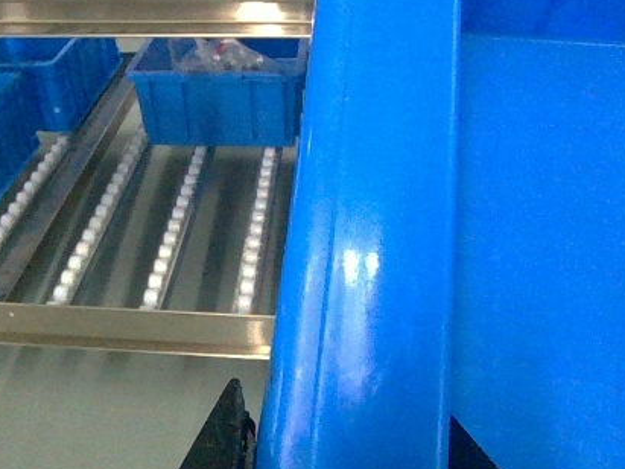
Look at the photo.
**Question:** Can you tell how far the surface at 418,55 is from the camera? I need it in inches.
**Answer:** 3.4 in

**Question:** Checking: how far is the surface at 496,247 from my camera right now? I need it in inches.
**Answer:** 9.9 in

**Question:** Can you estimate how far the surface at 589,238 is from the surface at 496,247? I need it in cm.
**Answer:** 3.7 cm

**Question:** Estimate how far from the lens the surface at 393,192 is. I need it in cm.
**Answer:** 7.8 cm

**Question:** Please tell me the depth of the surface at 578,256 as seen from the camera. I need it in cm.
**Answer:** 24.9 cm

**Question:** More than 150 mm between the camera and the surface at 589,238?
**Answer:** Yes

